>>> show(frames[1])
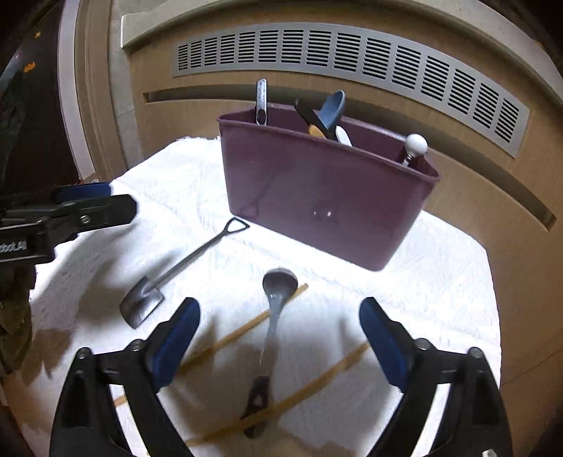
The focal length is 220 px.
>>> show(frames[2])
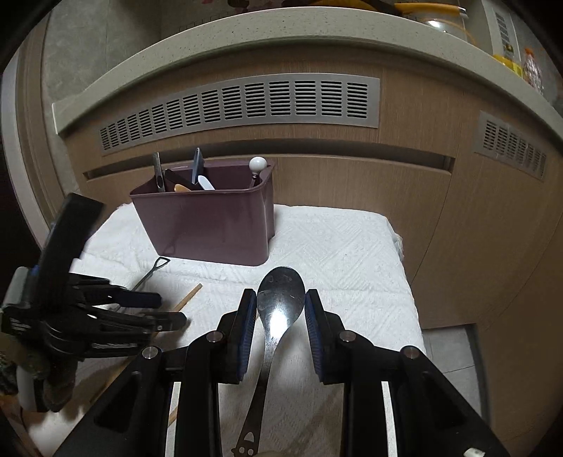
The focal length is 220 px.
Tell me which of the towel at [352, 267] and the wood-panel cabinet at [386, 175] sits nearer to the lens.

The towel

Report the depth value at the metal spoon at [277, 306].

122 millimeters

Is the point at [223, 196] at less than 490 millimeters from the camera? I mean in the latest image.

Yes

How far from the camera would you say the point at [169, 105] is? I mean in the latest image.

292 millimeters

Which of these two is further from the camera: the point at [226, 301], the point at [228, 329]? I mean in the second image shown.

The point at [226, 301]

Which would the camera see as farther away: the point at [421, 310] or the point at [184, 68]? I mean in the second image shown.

The point at [421, 310]

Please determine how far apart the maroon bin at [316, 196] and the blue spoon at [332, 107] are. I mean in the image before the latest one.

86 millimeters

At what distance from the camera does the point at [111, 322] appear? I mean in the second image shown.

111 millimeters

